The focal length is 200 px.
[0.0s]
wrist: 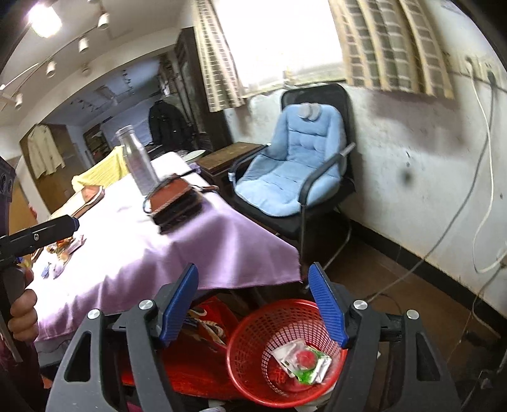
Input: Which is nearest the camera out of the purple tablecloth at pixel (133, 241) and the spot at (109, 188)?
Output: purple tablecloth at pixel (133, 241)
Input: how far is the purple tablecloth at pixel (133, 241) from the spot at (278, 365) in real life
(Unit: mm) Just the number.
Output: 404
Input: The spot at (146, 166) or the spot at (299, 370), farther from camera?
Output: spot at (146, 166)
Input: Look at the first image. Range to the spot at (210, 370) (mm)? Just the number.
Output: 362
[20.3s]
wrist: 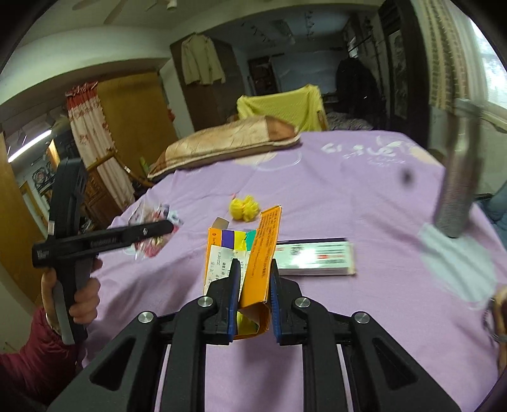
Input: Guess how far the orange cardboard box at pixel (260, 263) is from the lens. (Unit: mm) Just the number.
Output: 116
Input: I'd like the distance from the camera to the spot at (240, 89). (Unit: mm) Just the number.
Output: 2805
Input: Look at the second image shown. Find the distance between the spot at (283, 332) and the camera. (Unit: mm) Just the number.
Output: 62
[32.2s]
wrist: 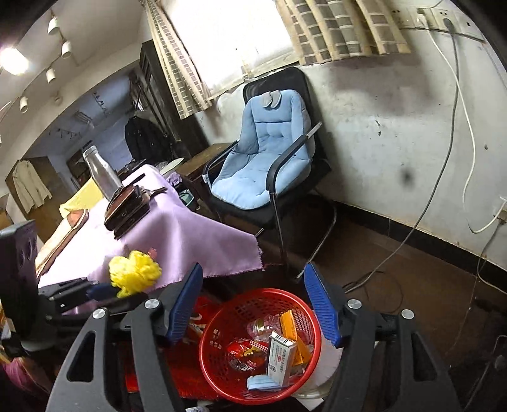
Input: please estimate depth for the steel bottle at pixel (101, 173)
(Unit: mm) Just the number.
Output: 423
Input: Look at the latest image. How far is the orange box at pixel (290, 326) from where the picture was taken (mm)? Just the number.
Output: 294
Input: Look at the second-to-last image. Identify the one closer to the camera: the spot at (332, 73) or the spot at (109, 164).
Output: spot at (109, 164)
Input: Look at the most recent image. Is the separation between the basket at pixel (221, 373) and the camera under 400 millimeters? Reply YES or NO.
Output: YES
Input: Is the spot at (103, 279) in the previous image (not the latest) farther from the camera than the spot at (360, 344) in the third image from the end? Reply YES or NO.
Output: YES
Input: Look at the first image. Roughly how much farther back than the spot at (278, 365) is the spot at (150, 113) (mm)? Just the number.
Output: 1855
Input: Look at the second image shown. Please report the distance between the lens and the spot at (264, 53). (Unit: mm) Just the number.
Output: 3713
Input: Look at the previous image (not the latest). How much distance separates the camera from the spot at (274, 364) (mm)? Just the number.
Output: 149
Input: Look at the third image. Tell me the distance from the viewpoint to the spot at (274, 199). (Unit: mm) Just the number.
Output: 641
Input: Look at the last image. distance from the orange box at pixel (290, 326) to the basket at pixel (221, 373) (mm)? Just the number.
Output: 154
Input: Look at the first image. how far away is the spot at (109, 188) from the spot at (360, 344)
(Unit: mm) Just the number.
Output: 1179
